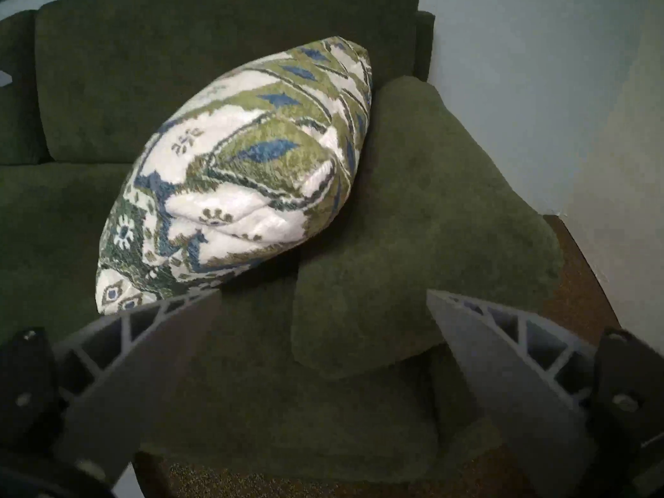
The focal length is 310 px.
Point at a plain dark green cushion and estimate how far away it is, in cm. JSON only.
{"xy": [432, 216], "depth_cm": 28.3}
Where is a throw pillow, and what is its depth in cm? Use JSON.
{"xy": [250, 168], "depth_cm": 23.7}
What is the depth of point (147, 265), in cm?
33.4
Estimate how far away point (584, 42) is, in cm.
88.5
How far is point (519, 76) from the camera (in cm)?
100.4
